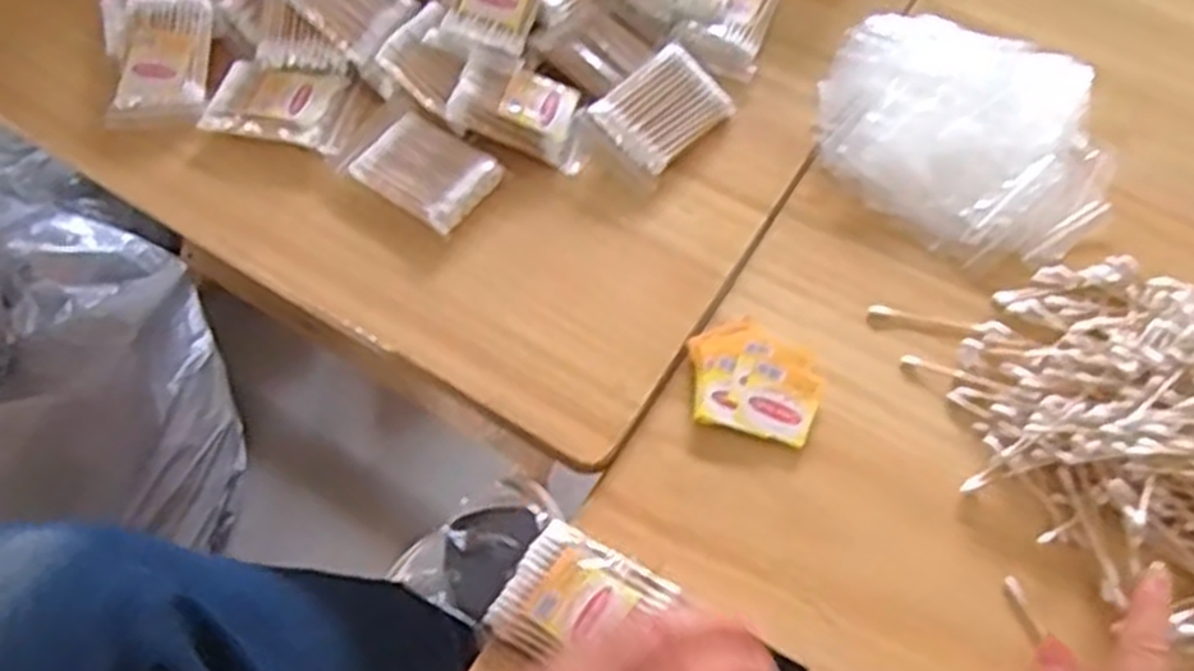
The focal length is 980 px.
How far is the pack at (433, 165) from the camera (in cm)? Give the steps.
Edges: (373, 139), (478, 206)
True size ≈ 7.5 cm
Size in pixels = √((478 − 373)² + (206 − 139)²) = 125 px
Depth = focal length × true size / size in pixels = 980 × 7.5 / 125 = 58.8 cm
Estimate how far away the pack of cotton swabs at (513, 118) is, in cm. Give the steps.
Edges: (445, 103), (576, 157)
True size ≈ 8.7 cm
Size in pixels = √((576 − 445)² + (157 − 103)²) = 142 px
Depth = focal length × true size / size in pixels = 980 × 8.7 / 142 = 60.0 cm
